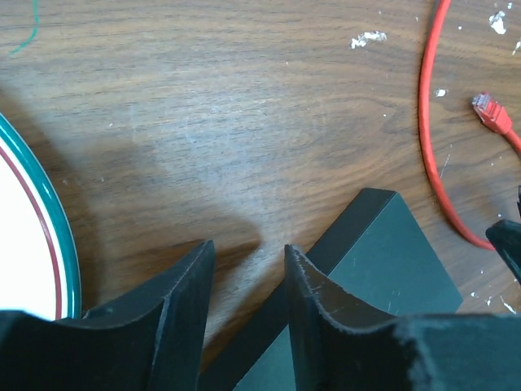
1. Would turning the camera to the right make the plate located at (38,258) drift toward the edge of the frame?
Yes.
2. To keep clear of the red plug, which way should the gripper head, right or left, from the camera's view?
Left.
